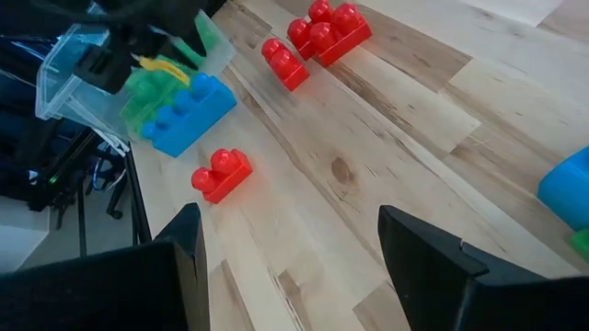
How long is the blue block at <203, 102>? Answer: The estimated length of the blue block at <203, 102> is 12.4 cm.
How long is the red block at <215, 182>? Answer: The estimated length of the red block at <215, 182> is 6.0 cm.
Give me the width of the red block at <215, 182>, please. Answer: A grasp on the red block at <215, 182> requires a jaw opening of about 4.1 cm.
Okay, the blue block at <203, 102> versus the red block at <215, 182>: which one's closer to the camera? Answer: From the camera's viewpoint, the closer of the blue block at <203, 102> and the red block at <215, 182> is the red block.
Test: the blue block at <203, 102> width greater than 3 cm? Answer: yes
